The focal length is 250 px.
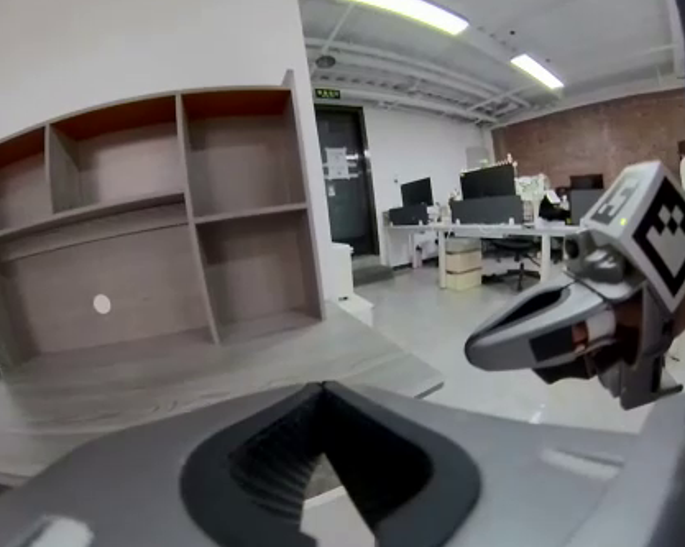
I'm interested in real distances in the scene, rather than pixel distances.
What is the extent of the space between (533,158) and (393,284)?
12.213ft

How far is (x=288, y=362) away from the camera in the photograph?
1.364 feet

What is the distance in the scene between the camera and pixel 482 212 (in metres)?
2.17

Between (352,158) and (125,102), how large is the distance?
3.52 meters

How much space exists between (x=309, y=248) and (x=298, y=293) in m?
0.17

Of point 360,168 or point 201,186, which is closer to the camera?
point 201,186

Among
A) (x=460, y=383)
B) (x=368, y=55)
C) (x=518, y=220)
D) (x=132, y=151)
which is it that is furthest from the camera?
(x=368, y=55)

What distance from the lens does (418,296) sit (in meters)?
2.73

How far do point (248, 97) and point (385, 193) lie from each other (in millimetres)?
3471

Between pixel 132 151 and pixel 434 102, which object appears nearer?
pixel 132 151

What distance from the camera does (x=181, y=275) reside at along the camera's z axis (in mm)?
546

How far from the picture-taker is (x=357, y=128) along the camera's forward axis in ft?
11.37

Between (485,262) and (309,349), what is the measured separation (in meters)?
3.73

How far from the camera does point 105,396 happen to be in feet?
0.95

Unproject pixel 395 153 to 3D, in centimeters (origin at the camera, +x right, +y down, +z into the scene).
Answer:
(86.3, -189.7, 368.2)

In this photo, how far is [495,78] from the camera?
2794 mm

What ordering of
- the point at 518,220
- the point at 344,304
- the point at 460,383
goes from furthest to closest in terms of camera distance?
the point at 518,220 > the point at 460,383 > the point at 344,304

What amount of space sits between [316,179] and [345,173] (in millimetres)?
3103

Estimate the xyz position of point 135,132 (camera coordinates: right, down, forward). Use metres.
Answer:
(-0.508, -0.354, 0.436)

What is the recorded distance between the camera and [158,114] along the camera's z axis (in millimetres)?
414

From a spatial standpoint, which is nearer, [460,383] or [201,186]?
[201,186]

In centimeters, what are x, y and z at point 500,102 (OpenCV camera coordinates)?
(295.0, -304.8, 360.0)

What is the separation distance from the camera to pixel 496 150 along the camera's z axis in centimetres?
442.1
